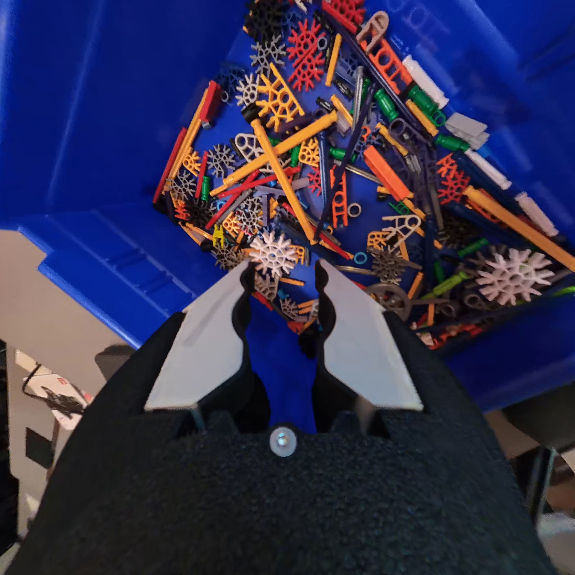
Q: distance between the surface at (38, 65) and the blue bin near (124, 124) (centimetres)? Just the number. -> 4.3
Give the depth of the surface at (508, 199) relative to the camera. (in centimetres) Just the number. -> 14.4
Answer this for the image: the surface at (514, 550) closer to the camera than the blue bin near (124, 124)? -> Yep.
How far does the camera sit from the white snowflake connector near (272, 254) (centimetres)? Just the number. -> 19.4
